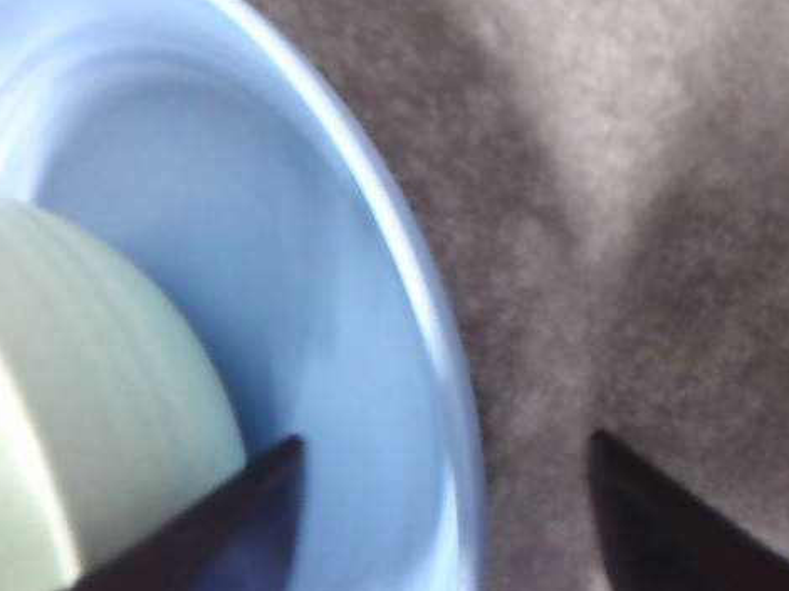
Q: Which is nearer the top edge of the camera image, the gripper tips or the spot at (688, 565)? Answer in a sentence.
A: The gripper tips are closer to the top edge than the spot at (688, 565).
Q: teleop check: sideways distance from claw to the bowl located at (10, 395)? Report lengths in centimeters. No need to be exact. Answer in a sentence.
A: The sideways correction needed to align the end effector with the bowl located at (10, 395) is 6 centimetres to the left.
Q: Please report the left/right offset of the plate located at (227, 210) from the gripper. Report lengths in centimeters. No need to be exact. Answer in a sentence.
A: The off-center distance of the plate located at (227, 210) from the gripper centerline is 4 centimetres to the left.
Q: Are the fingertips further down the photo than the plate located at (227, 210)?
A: Yes.
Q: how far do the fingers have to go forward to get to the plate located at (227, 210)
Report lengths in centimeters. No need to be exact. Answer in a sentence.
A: Along where the gripper points, the separation between its tips and the plate located at (227, 210) is 4 centimetres.
